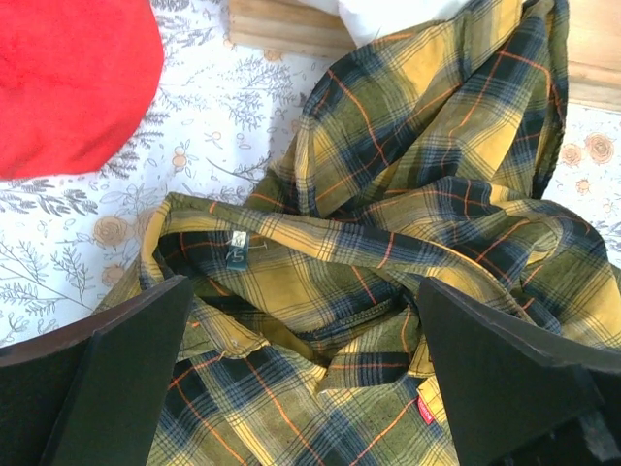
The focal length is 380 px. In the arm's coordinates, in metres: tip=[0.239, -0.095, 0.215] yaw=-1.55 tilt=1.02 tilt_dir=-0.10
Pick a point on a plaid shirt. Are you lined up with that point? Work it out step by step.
Plaid shirt: at (412, 175)
Spot straight below the gripper: (271, 286)
Error right in the picture: about 0.126 m
Error up in the picture: about 0.098 m
Picture right, in the arm's axes = (cos(yaw), sin(yaw)) = (cos(-1.55), sin(-1.55)) = (0.021, -1.000)
Picture up, in the arm's axes = (-sin(yaw), cos(yaw)) = (1.000, 0.021)
Move = error right * picture right + error up * picture up = 0.126 * (0.021, -1.000) + 0.098 * (1.000, 0.021) = (0.101, -0.124) m
Target = tip + move = (0.239, -0.095) + (0.101, -0.124) = (0.340, -0.219) m
Distance to move = sqrt(0.101^2 + (-0.124)^2) = 0.160 m
Lined up (within 0.02 m)? 0.160 >= 0.02, so no
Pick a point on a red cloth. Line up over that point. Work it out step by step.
Red cloth: at (81, 62)
Spot straight below the gripper: (271, 286)
Error right in the picture: about -0.162 m
Error up in the picture: about 0.187 m
Picture right, in the arm's axes = (cos(yaw), sin(yaw)) = (cos(-1.55), sin(-1.55)) = (0.021, -1.000)
Picture up, in the arm's axes = (-sin(yaw), cos(yaw)) = (1.000, 0.021)
Move = error right * picture right + error up * picture up = -0.162 * (0.021, -1.000) + 0.187 * (1.000, 0.021) = (0.184, 0.166) m
Target = tip + move = (0.239, -0.095) + (0.184, 0.166) = (0.423, 0.071) m
Distance to move = sqrt(0.184^2 + 0.166^2) = 0.248 m
Lined up to begin with (within 0.02 m)? 0.248 >= 0.02, so no
